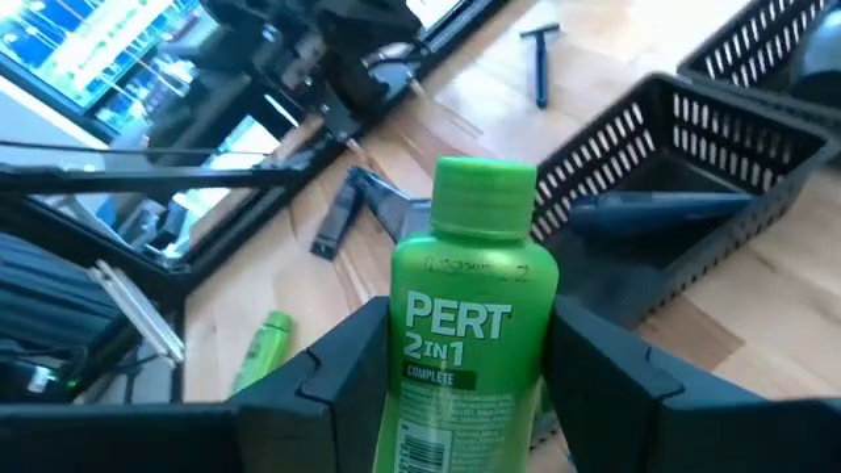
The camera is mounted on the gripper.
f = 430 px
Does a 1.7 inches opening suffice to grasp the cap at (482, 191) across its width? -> Yes.
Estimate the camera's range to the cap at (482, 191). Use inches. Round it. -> ~3 inches.
